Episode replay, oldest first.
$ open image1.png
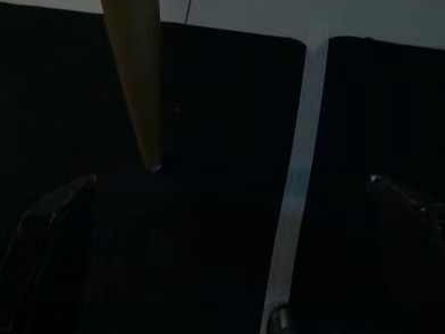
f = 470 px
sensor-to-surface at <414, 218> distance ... 9.1 cm
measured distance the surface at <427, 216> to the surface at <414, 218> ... 0.3 cm
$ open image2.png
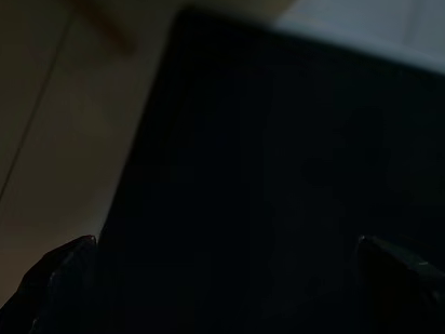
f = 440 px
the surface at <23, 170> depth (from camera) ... 74.2 cm
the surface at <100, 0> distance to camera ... 87.5 cm
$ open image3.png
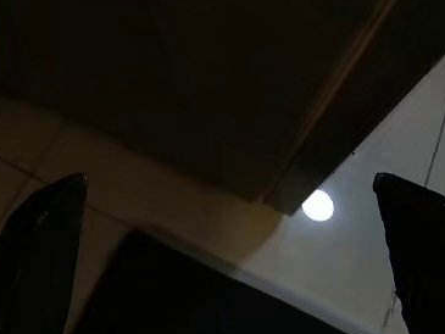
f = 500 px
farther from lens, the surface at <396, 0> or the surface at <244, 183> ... the surface at <244, 183>
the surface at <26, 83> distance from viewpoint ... 76.6 cm
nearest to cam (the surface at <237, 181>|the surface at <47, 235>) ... the surface at <47, 235>
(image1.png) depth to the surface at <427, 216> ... 8.8 cm
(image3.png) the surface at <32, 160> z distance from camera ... 80.9 cm
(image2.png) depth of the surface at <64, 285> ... 8.6 cm
